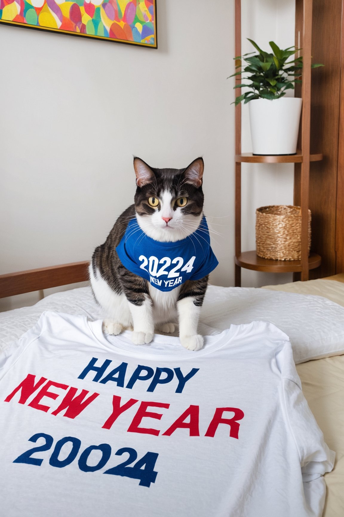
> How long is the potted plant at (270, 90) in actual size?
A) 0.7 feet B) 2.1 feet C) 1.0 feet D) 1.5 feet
C) 1.0 feet
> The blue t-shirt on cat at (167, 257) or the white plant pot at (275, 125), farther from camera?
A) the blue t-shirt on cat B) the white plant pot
B) the white plant pot
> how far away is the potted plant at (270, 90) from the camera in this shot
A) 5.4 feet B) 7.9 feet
A) 5.4 feet
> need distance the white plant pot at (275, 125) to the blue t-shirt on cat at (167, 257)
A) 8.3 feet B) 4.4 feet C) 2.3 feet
C) 2.3 feet
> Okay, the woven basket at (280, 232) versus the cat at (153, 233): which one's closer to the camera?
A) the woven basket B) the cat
B) the cat
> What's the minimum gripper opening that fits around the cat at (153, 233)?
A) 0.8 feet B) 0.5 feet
A) 0.8 feet
